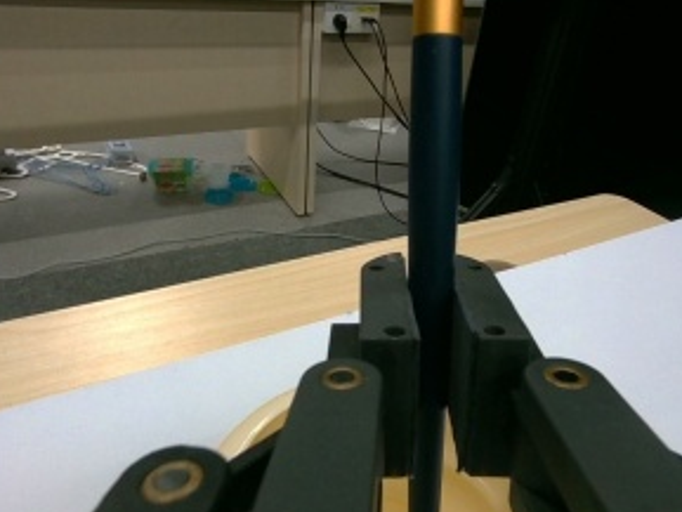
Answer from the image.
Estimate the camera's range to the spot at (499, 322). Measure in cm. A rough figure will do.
8cm
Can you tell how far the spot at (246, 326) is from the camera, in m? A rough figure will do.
0.35m
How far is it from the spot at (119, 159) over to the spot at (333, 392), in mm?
2188mm
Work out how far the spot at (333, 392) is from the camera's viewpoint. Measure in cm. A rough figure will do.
7cm
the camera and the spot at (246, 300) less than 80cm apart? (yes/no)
yes
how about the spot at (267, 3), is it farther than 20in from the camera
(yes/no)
yes
